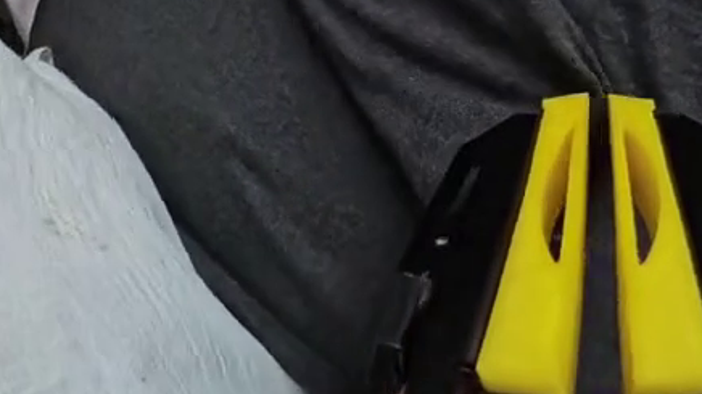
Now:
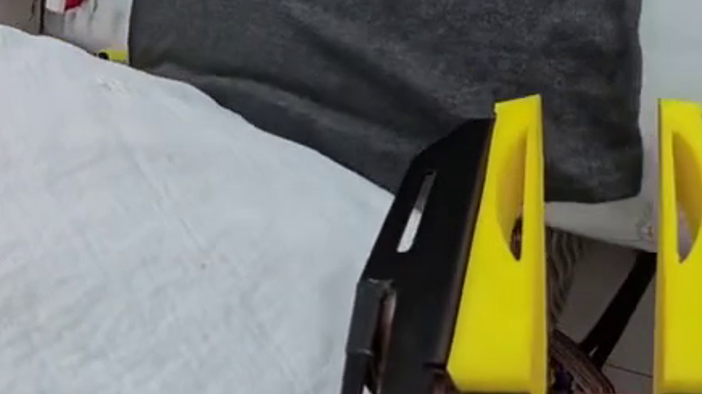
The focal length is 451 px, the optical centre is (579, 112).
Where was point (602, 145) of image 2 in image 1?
out of view
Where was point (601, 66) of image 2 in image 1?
out of view
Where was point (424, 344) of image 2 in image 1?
on the gripper
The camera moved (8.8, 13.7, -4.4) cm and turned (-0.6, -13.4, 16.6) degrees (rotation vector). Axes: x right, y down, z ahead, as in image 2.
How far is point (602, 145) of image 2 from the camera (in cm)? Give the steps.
Same point in image 1: out of view, so can't triangulate
Depth by eye: about 19.4 cm
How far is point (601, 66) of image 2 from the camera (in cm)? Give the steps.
Same point in image 1: out of view, so can't triangulate
Depth by eye: about 19.3 cm
